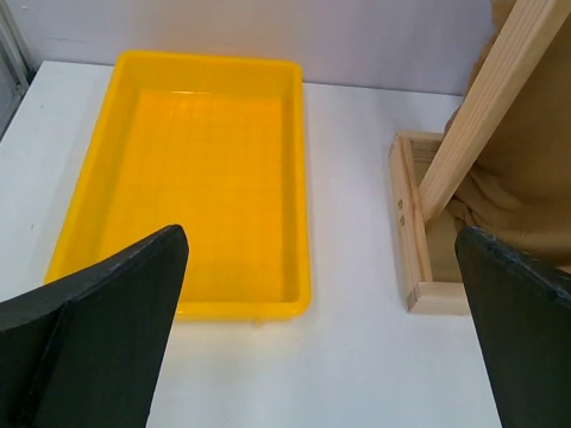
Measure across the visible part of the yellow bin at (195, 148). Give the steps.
Physical size ≈ 24.2 cm
Edges: (79, 178), (304, 195)
Apparent size = sqrt((304 - 79)^2 + (195 - 178)^2) = 226 px
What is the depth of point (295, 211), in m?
0.51
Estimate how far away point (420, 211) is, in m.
0.54
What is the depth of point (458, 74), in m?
0.73
